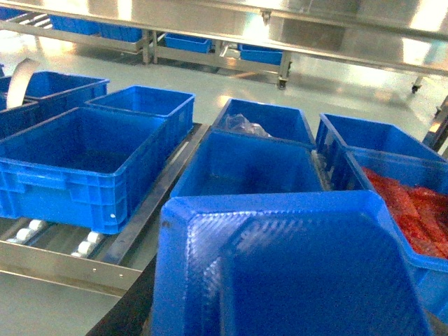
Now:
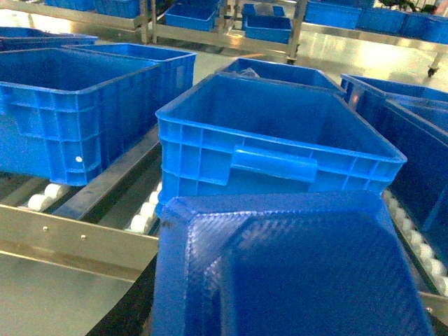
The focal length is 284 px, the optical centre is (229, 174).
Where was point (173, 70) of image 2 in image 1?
[177, 118]
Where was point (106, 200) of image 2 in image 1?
[133, 246]
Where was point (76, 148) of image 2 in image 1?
[111, 208]
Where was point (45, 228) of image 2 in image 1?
[94, 269]
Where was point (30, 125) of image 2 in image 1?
[80, 195]
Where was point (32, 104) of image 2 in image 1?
[83, 182]
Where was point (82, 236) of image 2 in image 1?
[120, 275]
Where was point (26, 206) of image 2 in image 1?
[76, 251]
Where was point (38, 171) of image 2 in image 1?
[83, 223]
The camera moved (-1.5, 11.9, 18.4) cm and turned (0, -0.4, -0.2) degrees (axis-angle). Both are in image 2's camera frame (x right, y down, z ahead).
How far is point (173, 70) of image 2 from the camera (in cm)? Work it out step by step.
In image 1: (177, 118)
Lens distortion: small
Without the rotation = (177, 118) rotated by (0, 0.4, 0.2) degrees = (179, 118)
Disparity in y = 118 − 70 = 48 px
Pixels from centre = 118 − 174 = -56 px
Depth = (focal length × move down − pixels from centre × move ahead) ÷ disparity = (284 × 11.9 − (-56) × 18.4) ÷ 48 = (3379.6 − (-1030.4)) ÷ 48 = 4410 ÷ 48 = 91.9 cm
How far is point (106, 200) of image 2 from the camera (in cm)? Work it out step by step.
In image 1: (133, 246)
Lens distortion: small
Without the rotation = (133, 246) rotated by (0, 0.4, 0.2) degrees = (135, 246)
Disparity in y = 246 − 200 = 46 px
Pixels from centre = 246 − 174 = 72 px
Depth = (focal length × move down − pixels from centre × move ahead) ÷ disparity = (284 × 11.9 − 72 × 18.4) ÷ 46 = (3379.6 − 1324.8) ÷ 46 = 2054.8 ÷ 46 = 44.7 cm
